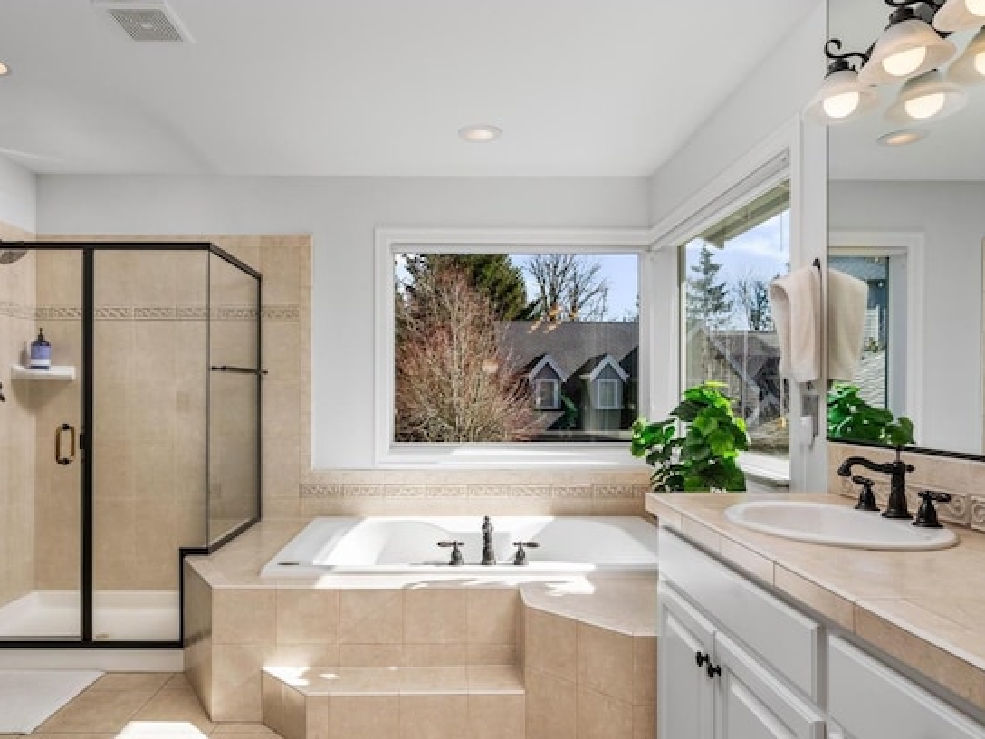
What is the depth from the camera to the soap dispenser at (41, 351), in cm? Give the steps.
Edge pixels: (40, 327), (39, 370)
Actual size across the line of sight ≈ 20.5 cm
Apparent size = sqrt((40 - 39)^2 + (370 - 327)^2) = 43 px
Focal length ≈ 680 px
Distance = focal length * actual size / apparent size = 680 * 20.5 / 43 = 324.2 cm
